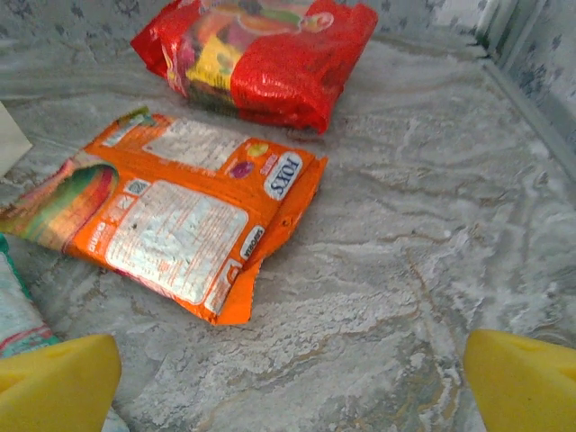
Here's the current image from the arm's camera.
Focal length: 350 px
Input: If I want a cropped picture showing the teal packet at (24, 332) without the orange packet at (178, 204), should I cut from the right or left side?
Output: right
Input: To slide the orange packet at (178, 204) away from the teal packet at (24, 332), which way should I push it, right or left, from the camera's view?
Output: right
